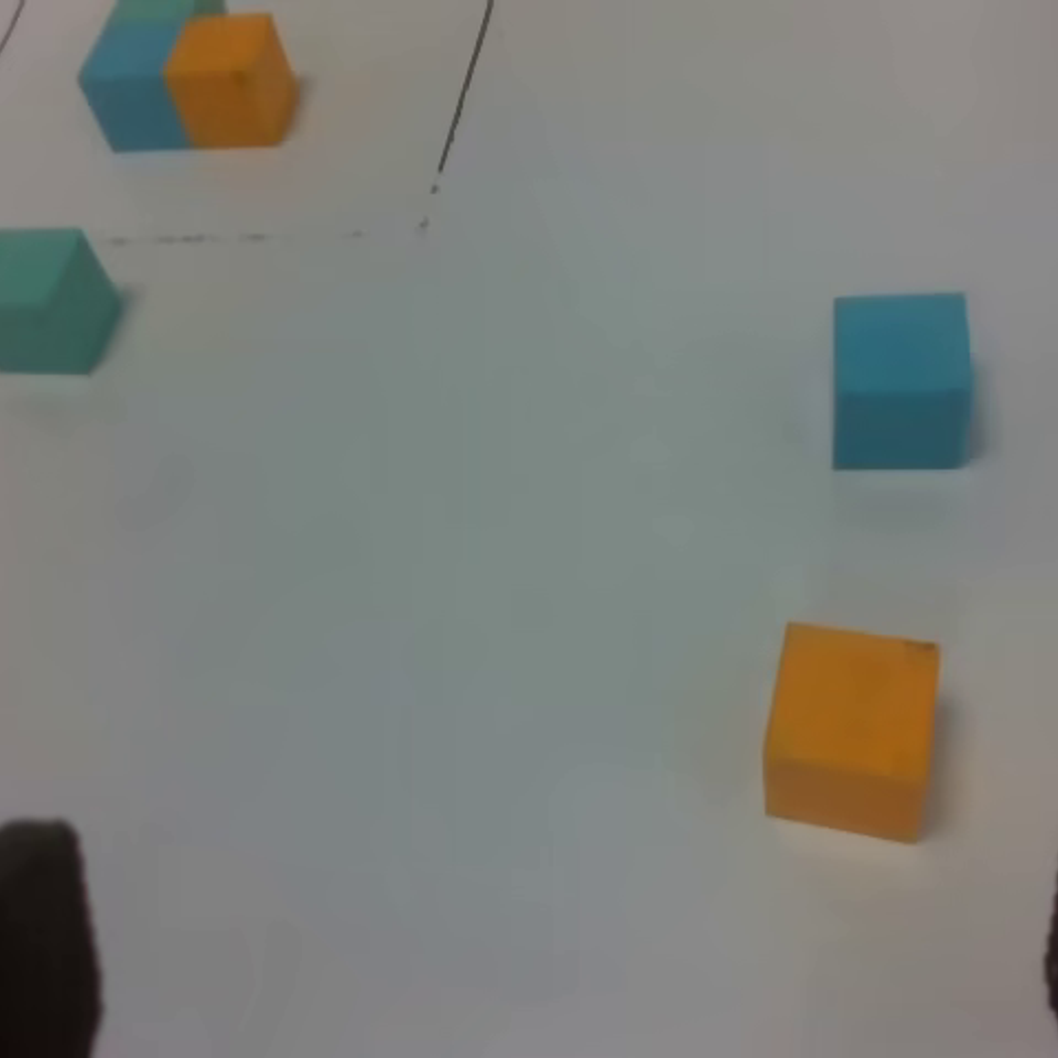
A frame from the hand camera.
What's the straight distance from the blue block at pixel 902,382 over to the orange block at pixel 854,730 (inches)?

4.7 inches

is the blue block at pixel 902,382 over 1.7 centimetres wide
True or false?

true

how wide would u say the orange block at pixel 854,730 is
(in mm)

41 millimetres

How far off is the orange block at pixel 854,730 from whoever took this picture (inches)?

13.5 inches

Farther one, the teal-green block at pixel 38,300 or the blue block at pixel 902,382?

the teal-green block

